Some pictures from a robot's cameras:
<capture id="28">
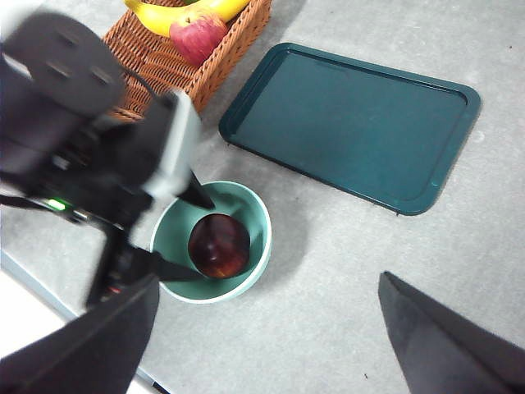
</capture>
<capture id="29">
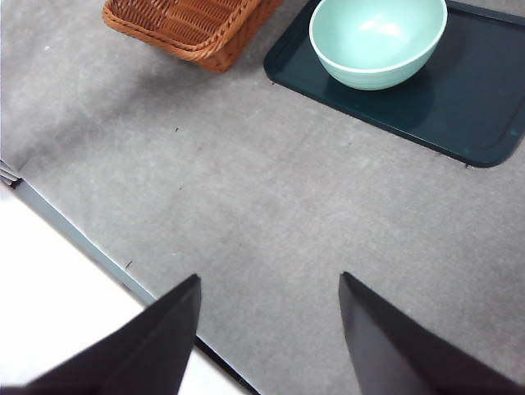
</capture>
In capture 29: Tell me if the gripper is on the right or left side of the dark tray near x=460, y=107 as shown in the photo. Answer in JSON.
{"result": "left"}
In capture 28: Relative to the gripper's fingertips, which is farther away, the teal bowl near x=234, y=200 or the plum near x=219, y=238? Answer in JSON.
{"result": "teal bowl"}
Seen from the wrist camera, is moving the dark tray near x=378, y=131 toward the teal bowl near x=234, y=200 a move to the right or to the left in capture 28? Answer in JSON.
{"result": "left"}
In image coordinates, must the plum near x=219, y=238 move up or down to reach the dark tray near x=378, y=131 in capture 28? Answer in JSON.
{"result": "up"}
